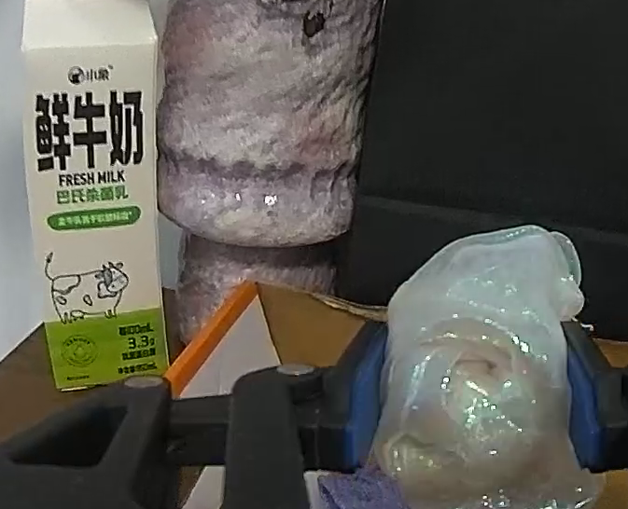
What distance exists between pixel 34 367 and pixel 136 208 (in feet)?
0.442

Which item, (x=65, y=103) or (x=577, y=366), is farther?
(x=65, y=103)

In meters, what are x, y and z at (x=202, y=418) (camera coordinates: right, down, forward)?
(-0.017, 0.024, 0.102)

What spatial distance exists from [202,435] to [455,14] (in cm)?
28.3

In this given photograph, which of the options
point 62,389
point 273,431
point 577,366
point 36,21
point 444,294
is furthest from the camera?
point 62,389

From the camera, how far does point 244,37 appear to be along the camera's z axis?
337mm

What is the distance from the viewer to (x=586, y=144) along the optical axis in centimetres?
33.2

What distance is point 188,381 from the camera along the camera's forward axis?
0.312 metres

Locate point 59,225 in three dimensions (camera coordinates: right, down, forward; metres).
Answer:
(-0.138, -0.012, 0.357)

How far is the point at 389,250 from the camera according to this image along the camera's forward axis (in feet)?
1.239

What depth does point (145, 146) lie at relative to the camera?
1.176 ft

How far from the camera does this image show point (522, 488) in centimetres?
12.7

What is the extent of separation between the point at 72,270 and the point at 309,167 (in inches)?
5.64

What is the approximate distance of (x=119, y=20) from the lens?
13.37 inches

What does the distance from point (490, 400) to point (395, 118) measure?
0.816 feet

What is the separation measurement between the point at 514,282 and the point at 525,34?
225mm

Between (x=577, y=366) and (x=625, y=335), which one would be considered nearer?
(x=577, y=366)

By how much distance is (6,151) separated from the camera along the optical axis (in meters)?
0.557

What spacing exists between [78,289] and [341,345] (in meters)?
0.151

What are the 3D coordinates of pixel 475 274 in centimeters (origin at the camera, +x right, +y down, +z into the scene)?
(3.3, 0.4, 14.3)

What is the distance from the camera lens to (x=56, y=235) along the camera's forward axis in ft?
1.176

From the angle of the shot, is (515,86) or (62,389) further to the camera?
(62,389)

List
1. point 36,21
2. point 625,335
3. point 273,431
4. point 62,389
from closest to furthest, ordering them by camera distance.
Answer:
point 273,431
point 36,21
point 625,335
point 62,389
